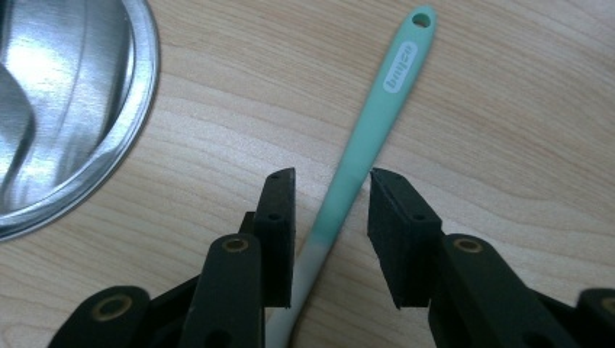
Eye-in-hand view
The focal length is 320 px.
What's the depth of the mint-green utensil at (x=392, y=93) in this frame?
0.124 metres

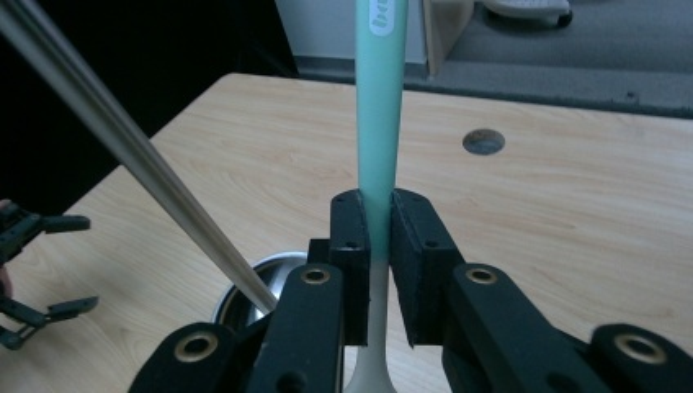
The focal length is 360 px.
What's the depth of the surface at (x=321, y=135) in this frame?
0.523 metres

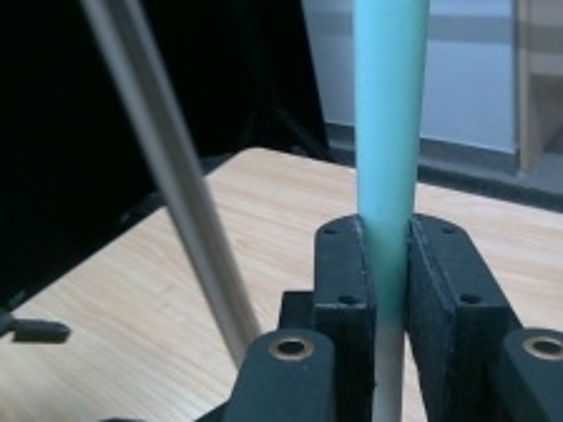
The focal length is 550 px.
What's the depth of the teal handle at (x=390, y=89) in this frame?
0.087 metres

